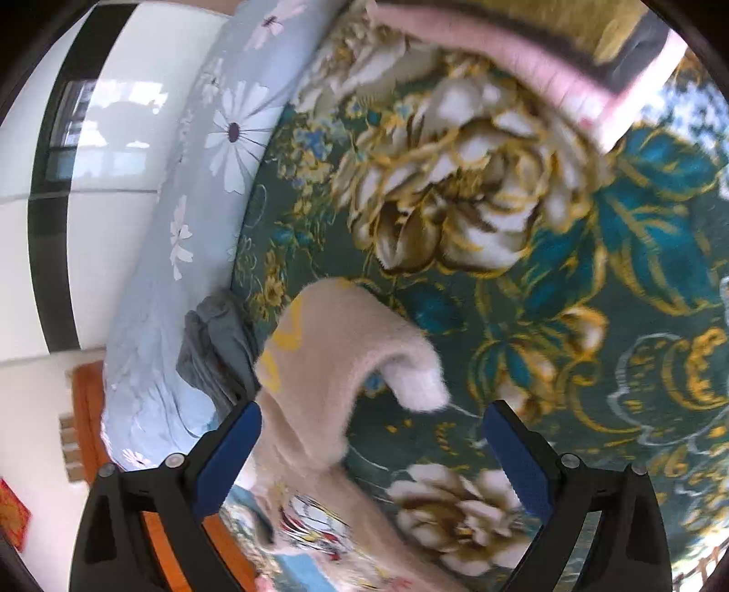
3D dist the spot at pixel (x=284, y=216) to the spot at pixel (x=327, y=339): 21 cm
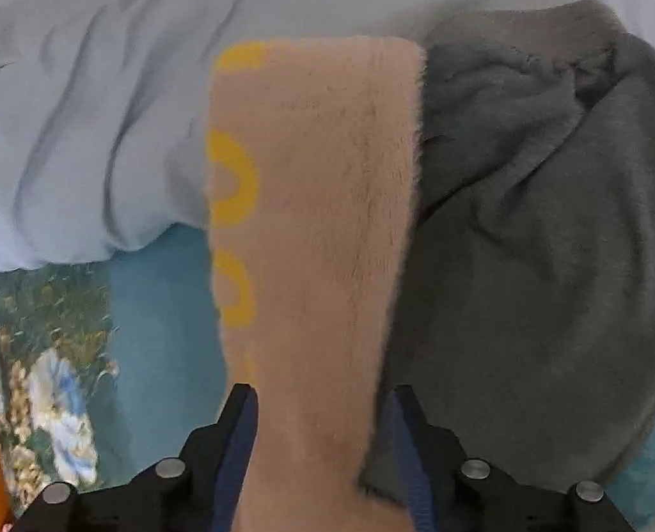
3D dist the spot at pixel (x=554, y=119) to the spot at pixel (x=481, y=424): 16 cm
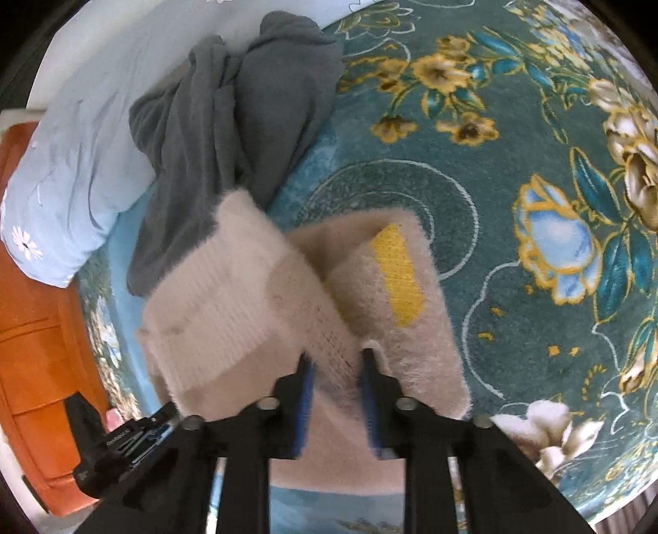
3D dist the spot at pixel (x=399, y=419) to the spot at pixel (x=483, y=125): 18 cm
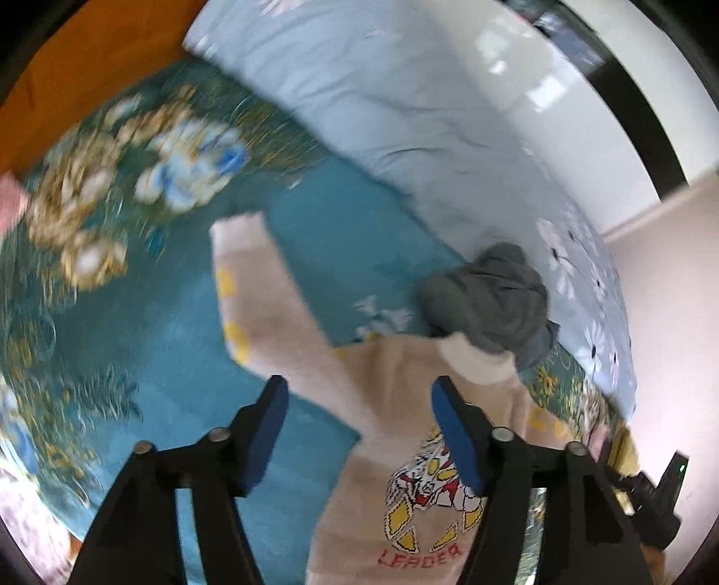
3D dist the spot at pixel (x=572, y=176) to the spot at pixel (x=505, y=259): 148 cm
